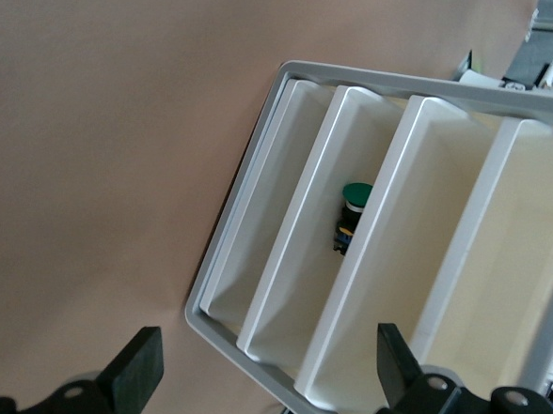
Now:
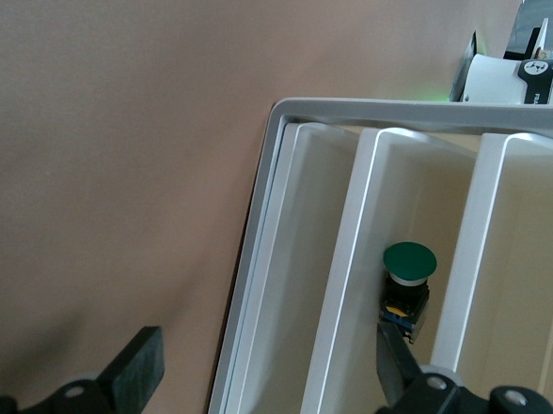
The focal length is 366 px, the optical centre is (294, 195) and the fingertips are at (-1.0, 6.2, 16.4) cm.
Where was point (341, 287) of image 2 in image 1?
[300, 201]
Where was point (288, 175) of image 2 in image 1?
[282, 117]
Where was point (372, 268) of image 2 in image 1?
[333, 196]
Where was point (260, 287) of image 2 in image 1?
[248, 197]
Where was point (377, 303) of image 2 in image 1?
[333, 227]
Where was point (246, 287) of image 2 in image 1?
[238, 196]
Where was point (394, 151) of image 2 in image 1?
[362, 110]
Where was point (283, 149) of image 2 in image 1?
[282, 97]
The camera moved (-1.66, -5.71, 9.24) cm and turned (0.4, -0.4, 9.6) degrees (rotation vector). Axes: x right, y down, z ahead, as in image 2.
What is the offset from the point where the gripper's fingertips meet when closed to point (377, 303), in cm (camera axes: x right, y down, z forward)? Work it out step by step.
Same point in image 1: (333, 227)
Lens distortion: small
With the camera's turn undone = (333, 227) rotated by (-0.4, 0.4, -9.6) degrees = (341, 222)
Shift in y = 222 − 303 = -81 px
Pixels from centre = 222 − 195 = 27 px
Depth = (focal length × move down − pixels from centre × move ahead) ÷ shift = (366 × (-5.71) − 27 × 9.24) ÷ (-81) = (-2089.86 − 249.48) ÷ (-81) = -2339.34 ÷ (-81) = 28.9 cm
Right of the camera = (x − centre x) × depth ÷ focal length = (377 − 294) × 28.9 ÷ 366 = 6.6 cm
Down from the camera = (y − centre y) × depth ÷ focal length = (303 − 195) × 28.9 ÷ 366 = 8.5 cm
Offset = (right, down, depth) − fingertips = (6.6, 8.5, 28.9) − (-1.0, 6.2, 16.4) = (7.6, 2.3, 12.5) cm
Between the fingers? no
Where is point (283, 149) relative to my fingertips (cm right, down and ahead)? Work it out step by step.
Same point in image 1: (282, 97)
Lens distortion: small
With the camera's turn undone = (282, 97) rotated by (-0.4, 0.4, -9.6) degrees = (269, 103)
Shift in y = 103 − 149 = -46 px
Pixels from centre = 103 − 195 = -92 px
Depth = (focal length × move down − pixels from centre × move ahead) ÷ shift = (366 × (-5.71) − (-92) × 9.24) ÷ (-46) = (-2089.86 − (-850.08)) ÷ (-46) = -1239.78 ÷ (-46) = 27.0 cm
Right of the camera = (x − centre x) × depth ÷ focal length = (283 − 294) × 27.0 ÷ 366 = -0.8 cm
Down from the camera = (y − centre y) × depth ÷ focal length = (149 − 195) × 27.0 ÷ 366 = -3.4 cm
Offset = (right, down, depth) − fingertips = (-0.8, -3.4, 27.0) − (-1.0, 6.2, 16.4) = (0.2, -9.6, 10.6) cm
Between the fingers? no
